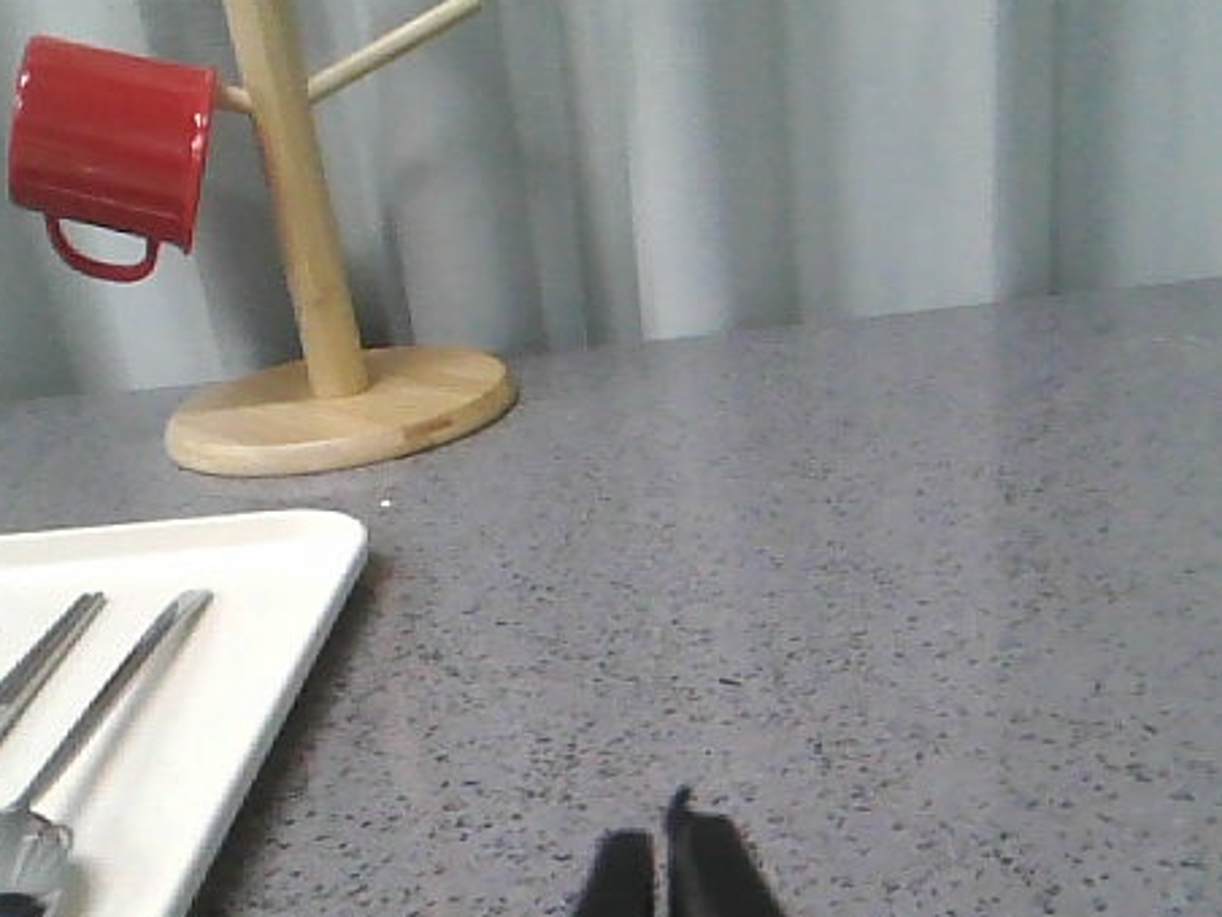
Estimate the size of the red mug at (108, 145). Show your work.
Actual size ≈ 6.4 cm
Opposite edges: (92, 226), (127, 56)
Apparent size = √((127 − 92)² + (226 − 56)²) = 174 px
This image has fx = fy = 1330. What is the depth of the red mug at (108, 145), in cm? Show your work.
Depth = focal length × actual size / apparent size = 1330 × 6.4 / 174 = 48.9 cm
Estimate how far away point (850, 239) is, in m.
0.655
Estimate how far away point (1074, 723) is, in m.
0.303
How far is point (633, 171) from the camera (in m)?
0.635
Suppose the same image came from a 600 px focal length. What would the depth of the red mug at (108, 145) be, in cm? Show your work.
Depth = focal length × actual size / apparent size = 600 × 6.4 / 174 = 22.1 cm
